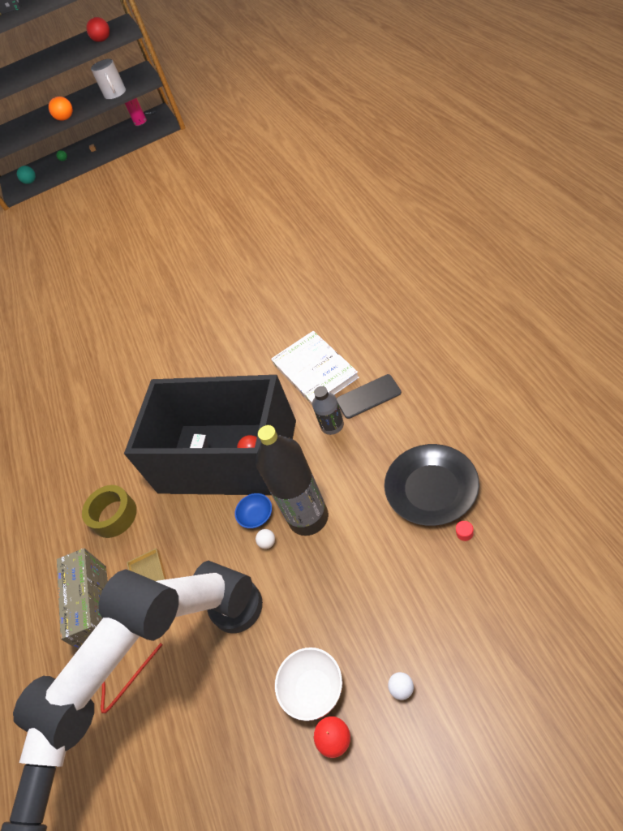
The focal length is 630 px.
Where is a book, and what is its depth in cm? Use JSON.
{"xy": [314, 367], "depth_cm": 153.2}
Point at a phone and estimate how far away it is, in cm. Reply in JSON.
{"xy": [368, 396], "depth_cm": 145.7}
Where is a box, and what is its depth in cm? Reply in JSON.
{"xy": [79, 595], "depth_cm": 121.7}
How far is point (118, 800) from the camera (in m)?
1.071
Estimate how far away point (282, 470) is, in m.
1.101
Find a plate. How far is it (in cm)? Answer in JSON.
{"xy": [431, 484], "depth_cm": 128.8}
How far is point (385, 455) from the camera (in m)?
1.360
